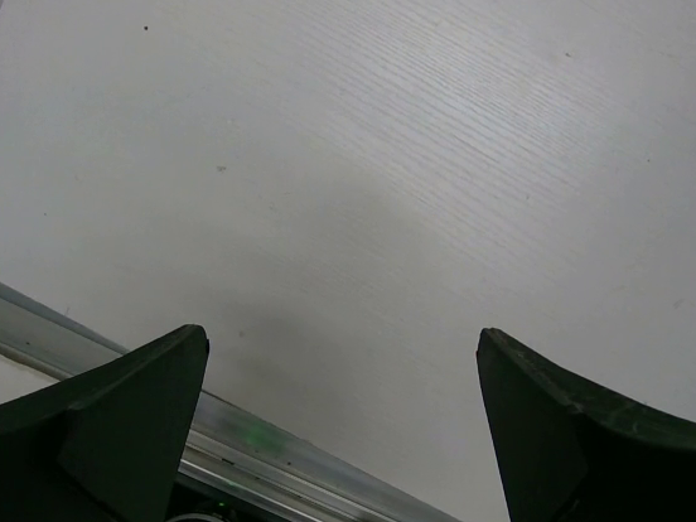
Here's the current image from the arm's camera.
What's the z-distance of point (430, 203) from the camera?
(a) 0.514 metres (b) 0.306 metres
(b)
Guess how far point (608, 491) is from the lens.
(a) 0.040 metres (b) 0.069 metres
(b)
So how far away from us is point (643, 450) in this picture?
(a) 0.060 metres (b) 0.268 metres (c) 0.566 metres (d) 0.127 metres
(a)
